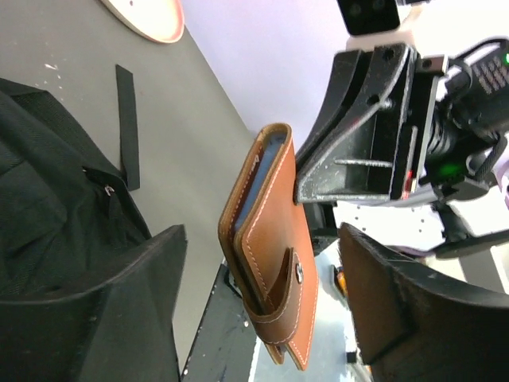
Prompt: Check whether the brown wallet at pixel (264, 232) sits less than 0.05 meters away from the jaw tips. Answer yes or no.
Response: Yes.

